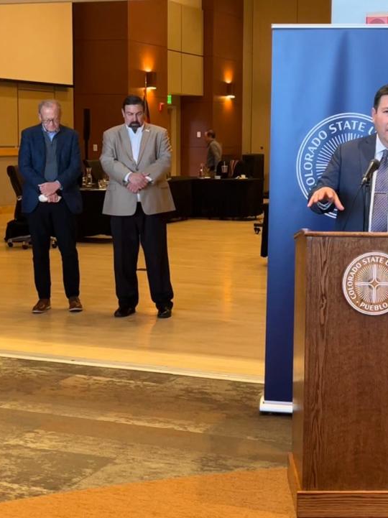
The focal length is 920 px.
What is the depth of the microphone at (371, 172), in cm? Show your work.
Edge pixels: (376, 158), (362, 186)
True span across the line of sight ~ 10.5 cm
Apparent span = sqrt((376 - 362)**2 + (186 - 158)**2) = 31 px
Depth = focal length * true span / apparent span = 920 * 10.5 / 31 = 311.6 cm
